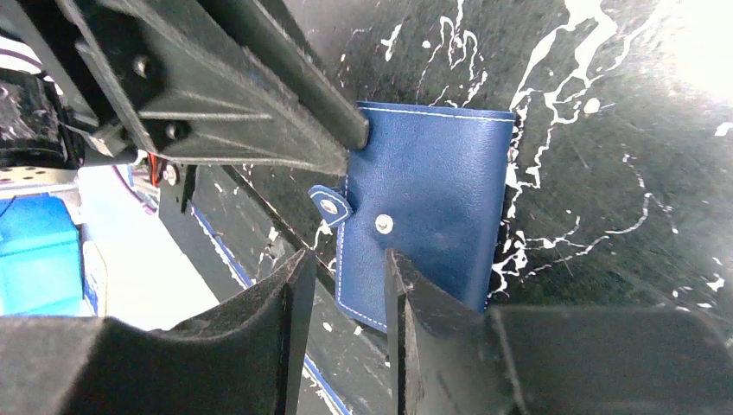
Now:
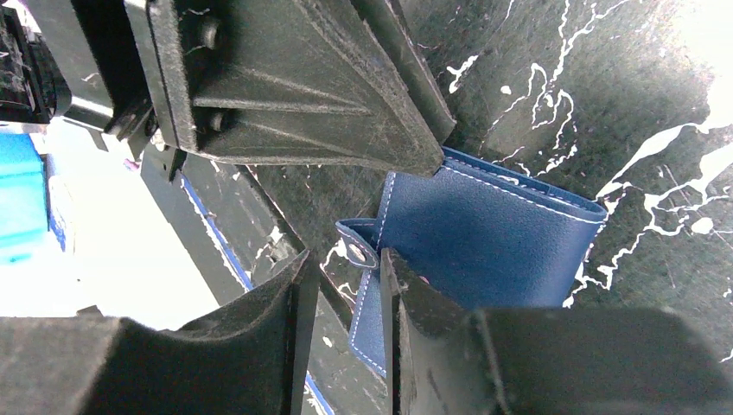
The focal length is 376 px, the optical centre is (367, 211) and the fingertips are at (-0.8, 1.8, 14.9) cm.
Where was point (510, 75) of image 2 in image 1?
[427, 32]
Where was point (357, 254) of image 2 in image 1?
[330, 208]
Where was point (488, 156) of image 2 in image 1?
[424, 102]
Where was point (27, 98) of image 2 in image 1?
[60, 148]
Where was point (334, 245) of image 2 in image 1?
[320, 225]
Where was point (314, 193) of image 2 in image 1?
[297, 182]
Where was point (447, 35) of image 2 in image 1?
[376, 15]
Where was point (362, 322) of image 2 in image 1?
[344, 276]
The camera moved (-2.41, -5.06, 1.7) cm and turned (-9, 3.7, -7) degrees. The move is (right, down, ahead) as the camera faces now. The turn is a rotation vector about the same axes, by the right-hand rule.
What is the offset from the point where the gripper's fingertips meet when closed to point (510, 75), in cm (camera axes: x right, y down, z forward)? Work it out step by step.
In image 1: (427, 32)
Lens distortion: small
Without the rotation = (427, 32) rotated by (9, -3.7, 7) degrees = (434, -36)
Shift in y = -36 - 75 = -111 px
Pixels from centre = -36 - 211 = -247 px
Depth = (focal length * move down - pixels from centre * move ahead) / shift = (376 * (-5.06) - (-247) * 1.7) / (-111) = (-1902.56 - (-419.9)) / (-111) = -1482.66 / (-111) = 13.4 cm
Right of the camera = (x - centre x) * depth / focal length = (510 - 367) * 13.4 / 376 = 5.1 cm
Down from the camera = (y - centre y) * depth / focal length = (75 - 211) * 13.4 / 376 = -4.8 cm
Offset = (right, down, depth) - fingertips = (5.1, -4.8, 13.4) - (-0.8, 1.8, 14.9) = (5.9, -6.6, -1.5) cm
Between the fingers? no
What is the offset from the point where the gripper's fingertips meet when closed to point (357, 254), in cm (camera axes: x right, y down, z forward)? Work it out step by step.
In image 1: (330, 208)
Lens distortion: small
Without the rotation = (330, 208) rotated by (9, -3.7, 7) degrees = (309, 142)
Shift in y = 142 - 254 = -112 px
Pixels from centre = 142 - 211 = -69 px
Depth = (focal length * move down - pixels from centre * move ahead) / shift = (376 * (-5.06) - (-69) * 1.7) / (-112) = (-1902.56 - (-117.3)) / (-112) = -1785.26 / (-112) = 15.9 cm
Right of the camera = (x - centre x) * depth / focal length = (357 - 367) * 15.9 / 376 = -0.4 cm
Down from the camera = (y - centre y) * depth / focal length = (254 - 211) * 15.9 / 376 = 1.8 cm
Offset = (right, down, depth) - fingertips = (-0.4, 1.8, 15.9) - (-0.8, 1.8, 14.9) = (0.4, 0.0, 1.0) cm
Between the fingers? maybe
